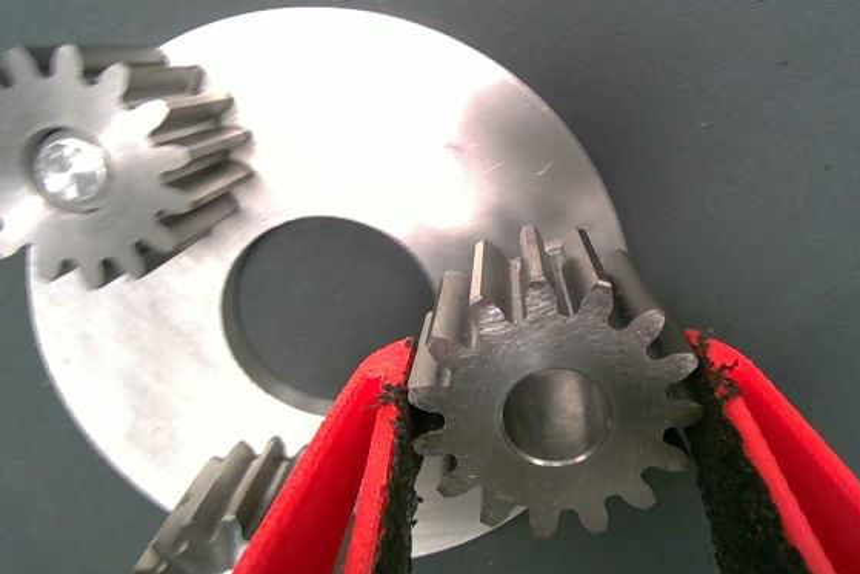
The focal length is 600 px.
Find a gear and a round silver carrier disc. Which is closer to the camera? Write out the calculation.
Gear: at (117, 170), depth ≈ 9.8 cm
Round silver carrier disc: at (385, 123), depth ≈ 12.3 cm
Depths: 9.8 < 12.3
Answer: gear
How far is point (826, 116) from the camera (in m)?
0.131
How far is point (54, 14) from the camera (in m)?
0.124
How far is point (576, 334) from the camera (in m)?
0.079
